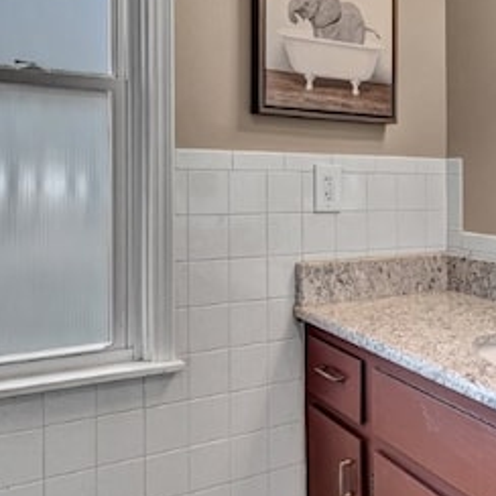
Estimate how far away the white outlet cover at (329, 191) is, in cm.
165.4
